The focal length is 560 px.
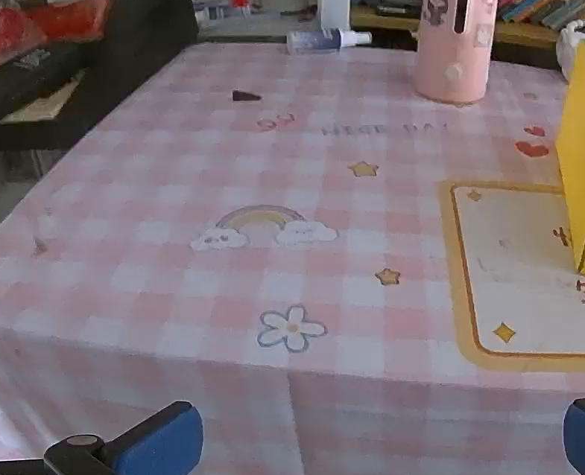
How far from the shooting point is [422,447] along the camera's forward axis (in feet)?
1.045

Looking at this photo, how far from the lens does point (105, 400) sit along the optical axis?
0.347 m

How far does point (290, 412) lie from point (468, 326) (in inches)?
4.74

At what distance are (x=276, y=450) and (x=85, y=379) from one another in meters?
0.135

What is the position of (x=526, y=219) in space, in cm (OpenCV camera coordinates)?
(18.5, -1.6, 41.5)

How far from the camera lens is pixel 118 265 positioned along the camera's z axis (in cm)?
38.4

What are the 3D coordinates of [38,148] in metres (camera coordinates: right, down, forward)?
(-0.306, -0.107, 0.609)

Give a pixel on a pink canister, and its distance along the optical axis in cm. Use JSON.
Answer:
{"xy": [455, 29], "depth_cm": 55.2}

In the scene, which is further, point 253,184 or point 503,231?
point 253,184

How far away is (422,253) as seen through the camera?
38.3 centimetres

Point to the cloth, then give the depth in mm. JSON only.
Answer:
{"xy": [234, 219], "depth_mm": 425}

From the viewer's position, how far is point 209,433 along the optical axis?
0.344 metres

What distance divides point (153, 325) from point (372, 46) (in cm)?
59.7

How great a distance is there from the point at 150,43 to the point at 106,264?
0.435 meters

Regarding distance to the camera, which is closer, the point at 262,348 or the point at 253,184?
the point at 262,348

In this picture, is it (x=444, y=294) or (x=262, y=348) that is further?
(x=444, y=294)

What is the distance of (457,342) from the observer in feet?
1.030

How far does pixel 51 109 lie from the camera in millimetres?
606

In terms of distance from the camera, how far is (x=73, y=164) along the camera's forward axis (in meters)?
0.514
